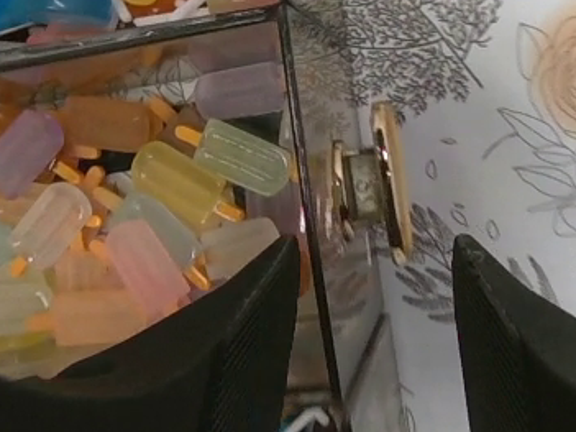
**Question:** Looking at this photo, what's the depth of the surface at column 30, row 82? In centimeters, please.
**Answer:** 18.2 cm.

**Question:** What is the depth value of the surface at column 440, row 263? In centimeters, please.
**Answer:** 18.7 cm.

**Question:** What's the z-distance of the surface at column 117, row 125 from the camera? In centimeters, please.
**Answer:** 18.8 cm.

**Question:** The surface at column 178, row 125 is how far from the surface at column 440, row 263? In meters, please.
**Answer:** 0.085 m.

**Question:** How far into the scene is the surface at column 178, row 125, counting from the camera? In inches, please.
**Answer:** 7.3 in.

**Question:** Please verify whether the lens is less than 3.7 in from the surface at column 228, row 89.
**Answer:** No.

